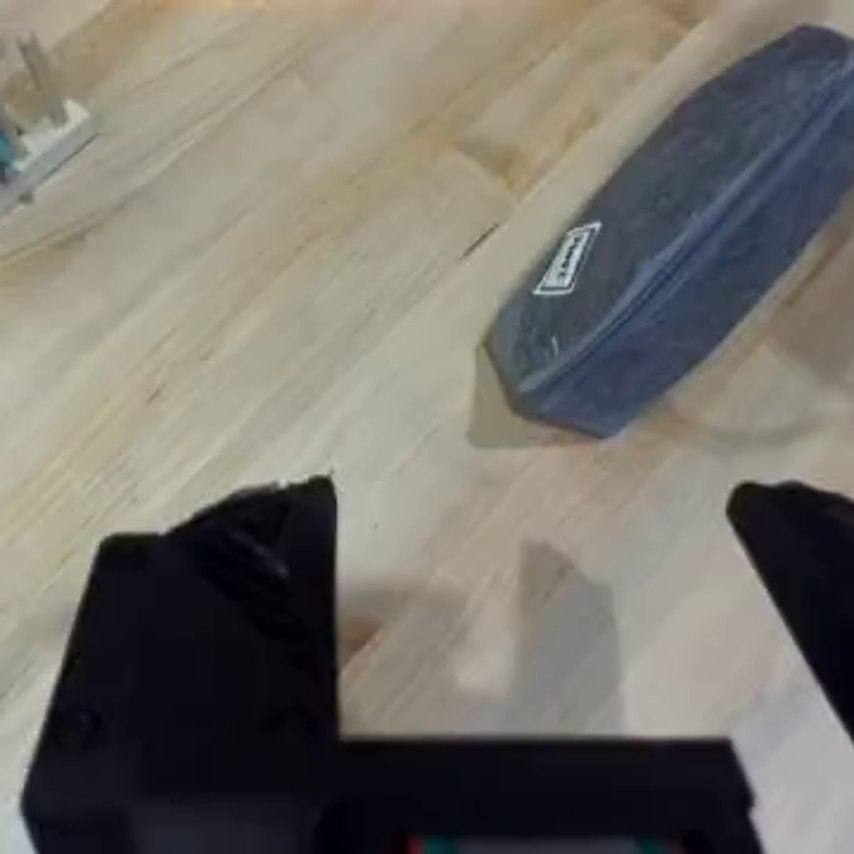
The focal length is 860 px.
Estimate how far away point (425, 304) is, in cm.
41.8
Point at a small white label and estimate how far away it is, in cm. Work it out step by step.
Location: (561, 276)
Edge pixels: (550, 295), (591, 223)
Span in the image = √((591 - 550)² + (295 - 223)²) = 83 px
Real span ≈ 3.7 cm
Distance from the camera = focal length × real span / span in the image = 860 × 3.7 / 83 = 38.3 cm
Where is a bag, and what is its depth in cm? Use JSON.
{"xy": [712, 205], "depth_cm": 33.7}
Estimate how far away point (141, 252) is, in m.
0.41
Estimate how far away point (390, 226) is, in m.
0.43
